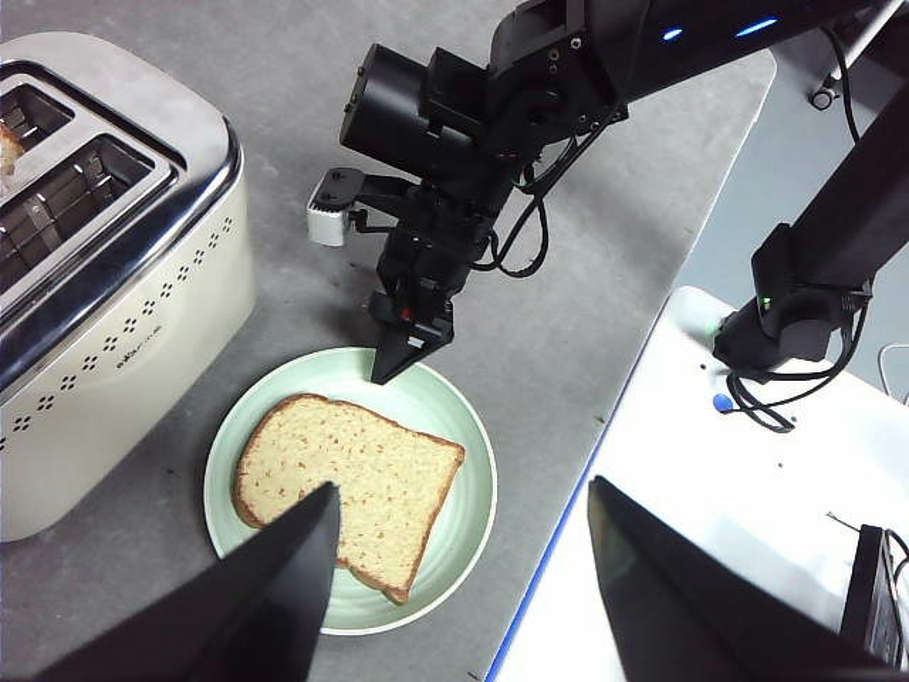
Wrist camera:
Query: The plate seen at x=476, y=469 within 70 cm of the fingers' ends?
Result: Yes
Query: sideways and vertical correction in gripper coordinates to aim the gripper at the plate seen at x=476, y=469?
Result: Right: 0.7 cm; down: 18.6 cm
